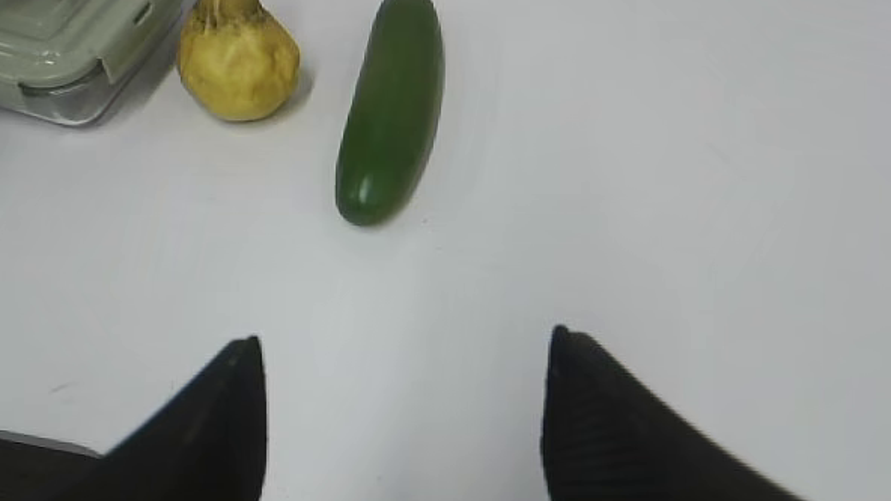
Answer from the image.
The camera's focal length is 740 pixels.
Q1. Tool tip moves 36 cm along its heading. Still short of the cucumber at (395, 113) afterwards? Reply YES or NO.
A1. NO

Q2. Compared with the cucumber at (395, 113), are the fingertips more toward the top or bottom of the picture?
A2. The fingertips are closer to the bottom edge than the cucumber at (395, 113).

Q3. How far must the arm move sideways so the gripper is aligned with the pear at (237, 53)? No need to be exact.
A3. For the pear at (237, 53): 8 cm left.

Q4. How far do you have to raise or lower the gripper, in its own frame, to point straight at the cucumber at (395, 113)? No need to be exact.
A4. Go 3 cm down.

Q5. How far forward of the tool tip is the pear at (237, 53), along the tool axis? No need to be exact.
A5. 30 cm in the pointing direction.

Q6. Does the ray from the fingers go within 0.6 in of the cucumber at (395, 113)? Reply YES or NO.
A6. NO

